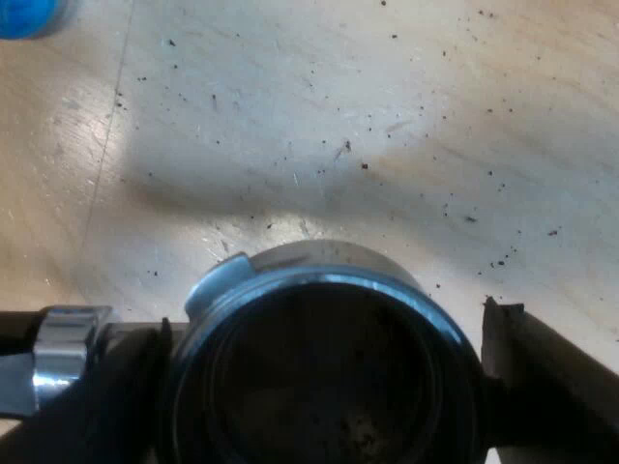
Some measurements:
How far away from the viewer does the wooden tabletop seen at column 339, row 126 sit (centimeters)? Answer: 21.8 cm
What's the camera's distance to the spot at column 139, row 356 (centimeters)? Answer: 9.6 cm
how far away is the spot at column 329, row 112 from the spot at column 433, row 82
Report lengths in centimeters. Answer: 3.9 cm
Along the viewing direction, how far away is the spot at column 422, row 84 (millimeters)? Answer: 208 mm
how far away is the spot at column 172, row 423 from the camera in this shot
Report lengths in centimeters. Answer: 10.1 cm
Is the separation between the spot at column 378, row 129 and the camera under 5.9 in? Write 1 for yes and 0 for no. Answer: 0
